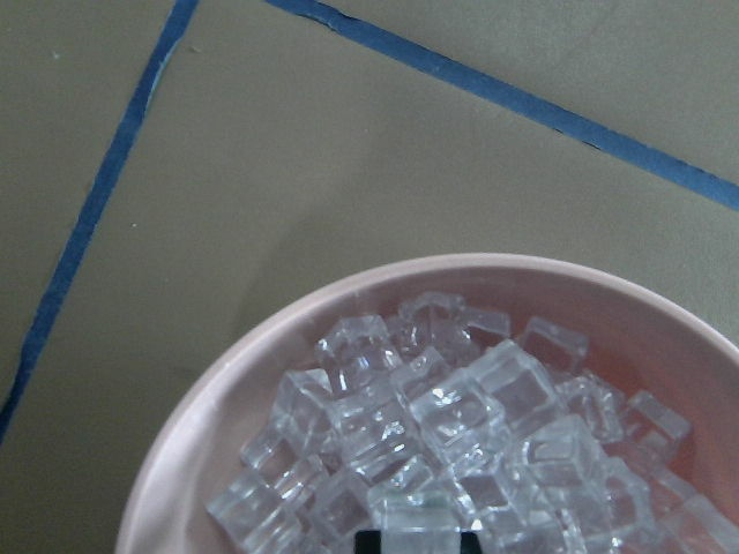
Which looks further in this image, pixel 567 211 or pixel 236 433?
pixel 567 211

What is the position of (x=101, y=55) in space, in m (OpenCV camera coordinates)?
(-0.123, -0.100, 0.243)

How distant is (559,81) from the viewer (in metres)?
0.24

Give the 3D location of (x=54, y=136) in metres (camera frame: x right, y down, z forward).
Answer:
(-0.145, -0.064, 0.244)

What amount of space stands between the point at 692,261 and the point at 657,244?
17 mm

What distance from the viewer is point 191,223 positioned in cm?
24.3

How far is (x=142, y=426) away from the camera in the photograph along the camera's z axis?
24.6cm

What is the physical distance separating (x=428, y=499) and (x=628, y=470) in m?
0.07

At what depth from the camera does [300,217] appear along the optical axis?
0.792ft

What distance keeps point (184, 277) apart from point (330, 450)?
0.361ft

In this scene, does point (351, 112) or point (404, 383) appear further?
point (351, 112)

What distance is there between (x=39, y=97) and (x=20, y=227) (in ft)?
0.20

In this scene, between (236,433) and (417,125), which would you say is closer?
(236,433)

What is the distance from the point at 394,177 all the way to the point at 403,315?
0.252 feet

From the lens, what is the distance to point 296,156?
24.1 centimetres

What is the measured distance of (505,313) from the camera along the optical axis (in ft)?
0.65

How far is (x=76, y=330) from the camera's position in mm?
246

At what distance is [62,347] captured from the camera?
24.6 cm

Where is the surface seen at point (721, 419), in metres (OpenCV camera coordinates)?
(0.109, 0.045, 0.166)

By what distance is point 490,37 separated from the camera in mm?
237

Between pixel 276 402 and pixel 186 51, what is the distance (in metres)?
0.16
